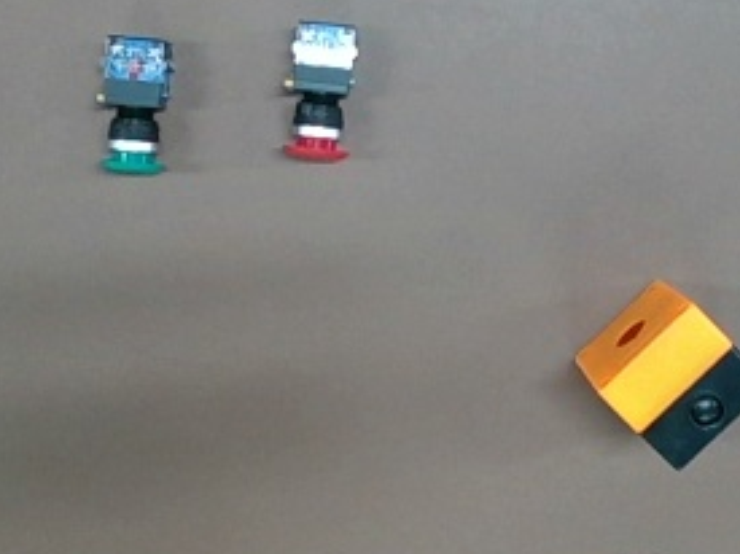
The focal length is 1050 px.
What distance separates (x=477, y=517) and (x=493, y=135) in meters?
0.242

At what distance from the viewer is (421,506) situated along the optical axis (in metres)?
0.669

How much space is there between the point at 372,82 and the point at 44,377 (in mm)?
273

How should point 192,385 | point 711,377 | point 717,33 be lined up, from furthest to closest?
1. point 192,385
2. point 717,33
3. point 711,377

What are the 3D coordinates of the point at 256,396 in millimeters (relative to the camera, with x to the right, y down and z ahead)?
(-70, 73, 655)

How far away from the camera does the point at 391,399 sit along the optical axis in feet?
2.148

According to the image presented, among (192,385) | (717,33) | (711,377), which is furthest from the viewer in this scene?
(192,385)

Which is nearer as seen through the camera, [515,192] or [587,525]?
[515,192]

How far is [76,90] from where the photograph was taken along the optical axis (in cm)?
61.8

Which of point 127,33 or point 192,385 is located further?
point 192,385

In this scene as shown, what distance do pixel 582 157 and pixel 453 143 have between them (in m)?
0.078

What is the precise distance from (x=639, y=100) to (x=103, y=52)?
1.056 feet

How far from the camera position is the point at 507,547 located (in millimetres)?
674

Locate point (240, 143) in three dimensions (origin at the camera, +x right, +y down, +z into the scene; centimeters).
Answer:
(-7.8, -8.1, 62.4)

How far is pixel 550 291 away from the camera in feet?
2.102

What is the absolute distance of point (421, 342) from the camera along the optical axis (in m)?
0.648

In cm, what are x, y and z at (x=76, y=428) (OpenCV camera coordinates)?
(-18.3, 9.4, 65.9)

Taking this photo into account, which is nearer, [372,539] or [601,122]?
[601,122]

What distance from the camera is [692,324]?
0.565m

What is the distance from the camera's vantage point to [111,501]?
66.9 cm

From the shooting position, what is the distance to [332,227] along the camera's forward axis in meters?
0.634

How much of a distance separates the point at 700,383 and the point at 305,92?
0.275m

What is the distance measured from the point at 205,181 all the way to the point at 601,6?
25.9 centimetres
